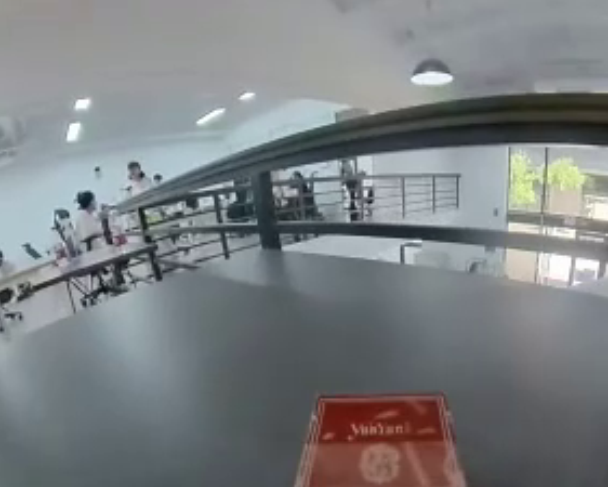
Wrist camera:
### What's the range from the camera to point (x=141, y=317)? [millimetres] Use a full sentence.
From the lens, point (x=141, y=317) is about 518 millimetres away.

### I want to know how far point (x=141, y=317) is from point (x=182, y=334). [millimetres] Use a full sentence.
The straight-line distance between point (x=141, y=317) and point (x=182, y=334) is 148 millimetres.

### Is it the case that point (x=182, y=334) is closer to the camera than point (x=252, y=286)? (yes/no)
yes

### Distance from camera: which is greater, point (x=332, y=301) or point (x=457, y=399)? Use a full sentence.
Depth comparison of point (x=332, y=301) and point (x=457, y=399): the farther is point (x=332, y=301).

